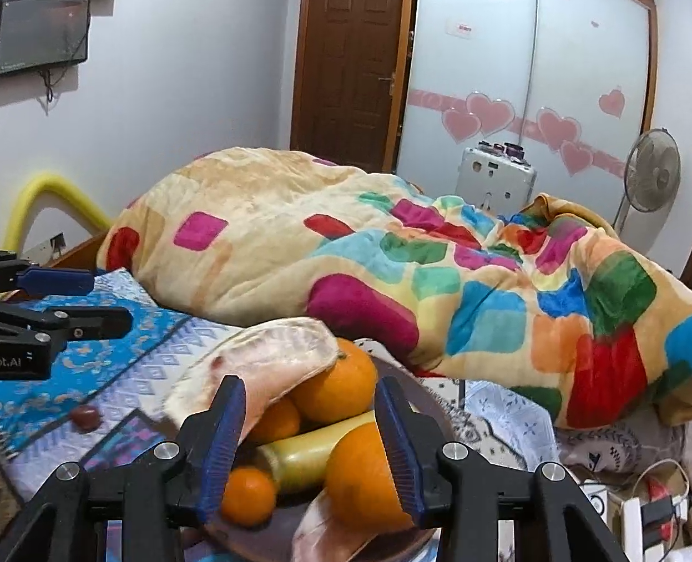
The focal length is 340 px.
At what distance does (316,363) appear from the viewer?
0.206 m

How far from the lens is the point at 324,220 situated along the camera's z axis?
2.090ft

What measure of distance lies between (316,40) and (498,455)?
2839 millimetres

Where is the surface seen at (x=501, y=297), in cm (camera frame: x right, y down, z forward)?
(25.0, 2.3, 51.2)

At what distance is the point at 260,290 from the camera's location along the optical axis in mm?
470

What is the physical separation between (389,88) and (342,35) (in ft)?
1.850

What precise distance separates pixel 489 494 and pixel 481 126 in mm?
2009

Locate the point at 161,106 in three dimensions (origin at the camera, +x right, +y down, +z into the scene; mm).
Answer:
(-880, -889, 1361)

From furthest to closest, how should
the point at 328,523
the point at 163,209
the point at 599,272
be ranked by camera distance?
the point at 163,209, the point at 599,272, the point at 328,523

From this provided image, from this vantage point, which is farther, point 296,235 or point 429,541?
point 296,235

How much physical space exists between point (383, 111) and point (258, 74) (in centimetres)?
94.3

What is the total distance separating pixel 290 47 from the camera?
7.458 feet

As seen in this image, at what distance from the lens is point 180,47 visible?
1.309 m

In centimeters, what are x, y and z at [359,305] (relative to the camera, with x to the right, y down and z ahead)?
(1.6, 3.0, 42.1)

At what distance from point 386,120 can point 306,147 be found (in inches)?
28.06

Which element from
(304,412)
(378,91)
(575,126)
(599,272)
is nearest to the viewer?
(304,412)

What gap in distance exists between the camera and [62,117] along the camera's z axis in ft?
2.796

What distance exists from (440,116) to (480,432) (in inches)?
74.44

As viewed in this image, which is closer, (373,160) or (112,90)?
(112,90)

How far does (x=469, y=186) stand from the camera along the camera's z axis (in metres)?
1.539

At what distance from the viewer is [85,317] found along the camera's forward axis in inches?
5.32

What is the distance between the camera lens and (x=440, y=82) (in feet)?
5.429
